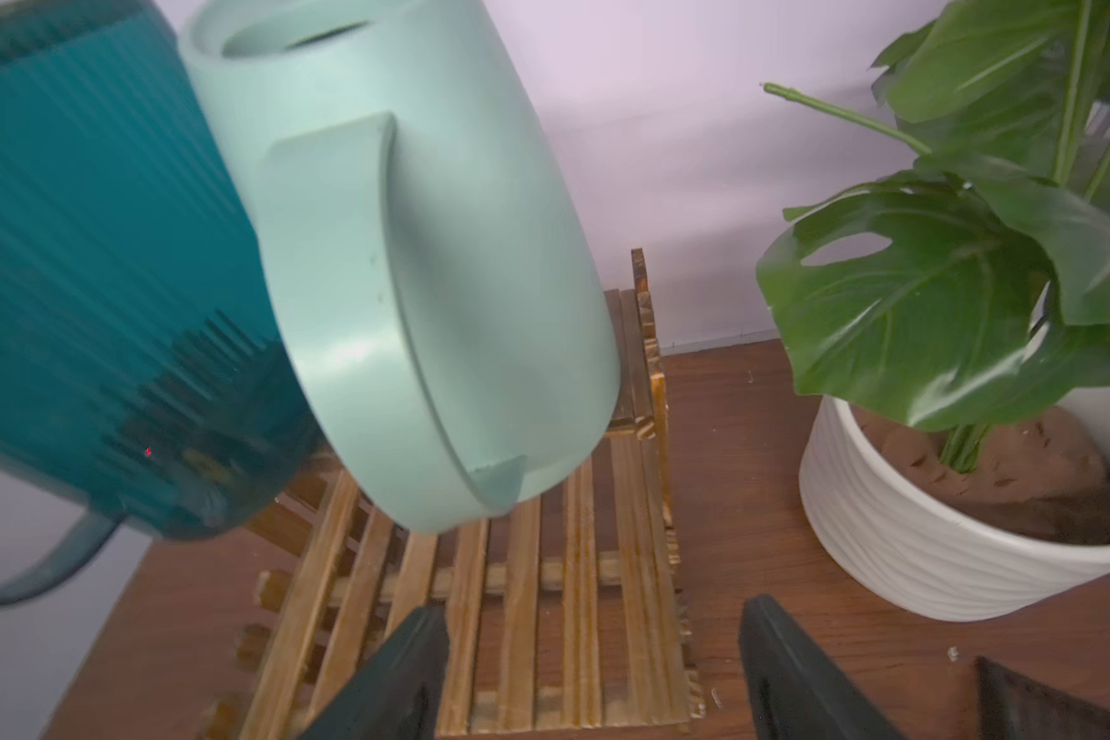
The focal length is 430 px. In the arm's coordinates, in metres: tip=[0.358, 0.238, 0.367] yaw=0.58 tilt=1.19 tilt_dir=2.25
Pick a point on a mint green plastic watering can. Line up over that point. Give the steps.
Mint green plastic watering can: at (358, 217)
Going straight down, the gripper lands at: (659, 719)
Offset right in the image ≈ -0.034 m
Offset up in the image ≈ 0.063 m
Image right, in the arm's axes = (cos(yaw), sin(yaw)) = (cos(0.58), sin(0.58)) = (0.836, 0.548)
Image up, in the arm's axes = (-sin(yaw), cos(yaw)) = (-0.548, 0.836)
Move = offset right × image right + offset up × image up = -0.034 × (0.836, 0.548) + 0.063 × (-0.548, 0.836) = (-0.063, 0.034) m
Goal = tip + move = (0.358, 0.238) + (-0.063, 0.034) = (0.295, 0.272) m
Distance to move = √((-0.063)² + 0.034²) = 0.072 m
Already lined up (within 0.02 m)? 0.072 ≥ 0.02, so no
